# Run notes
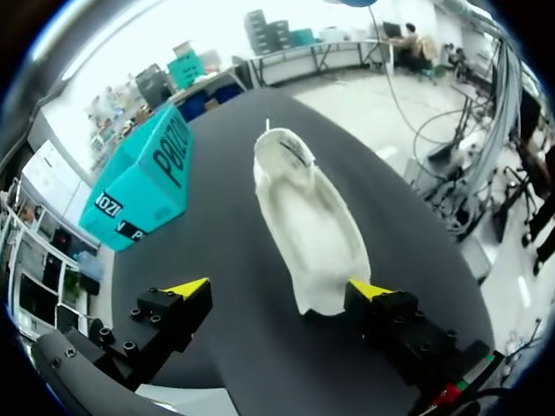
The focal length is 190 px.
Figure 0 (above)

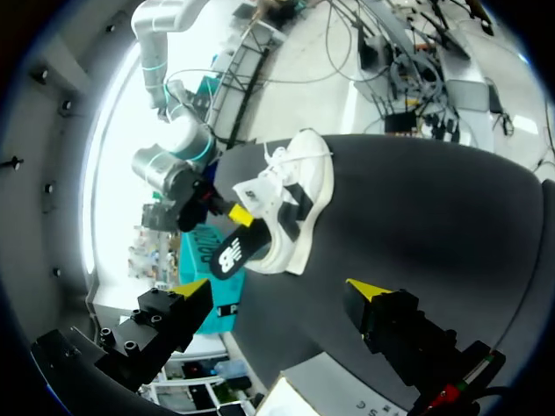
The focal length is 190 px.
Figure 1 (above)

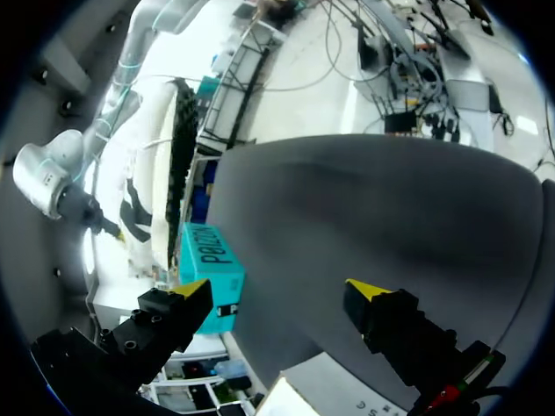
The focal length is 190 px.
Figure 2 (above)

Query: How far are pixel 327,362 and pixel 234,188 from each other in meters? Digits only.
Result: 0.661
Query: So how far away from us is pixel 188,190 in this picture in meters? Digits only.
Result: 2.430
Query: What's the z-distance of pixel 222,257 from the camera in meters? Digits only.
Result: 0.584
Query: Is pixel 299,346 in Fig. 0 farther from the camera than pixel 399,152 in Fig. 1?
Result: Nope
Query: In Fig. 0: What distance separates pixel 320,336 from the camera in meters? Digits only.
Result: 0.179
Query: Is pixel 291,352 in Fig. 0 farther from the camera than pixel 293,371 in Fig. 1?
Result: Nope
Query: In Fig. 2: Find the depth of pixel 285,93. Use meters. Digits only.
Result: 2.049
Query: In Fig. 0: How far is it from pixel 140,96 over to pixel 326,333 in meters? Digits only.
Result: 3.337
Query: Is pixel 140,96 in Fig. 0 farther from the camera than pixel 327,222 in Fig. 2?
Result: Yep
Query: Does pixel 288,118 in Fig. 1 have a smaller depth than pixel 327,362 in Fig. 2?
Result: Nope
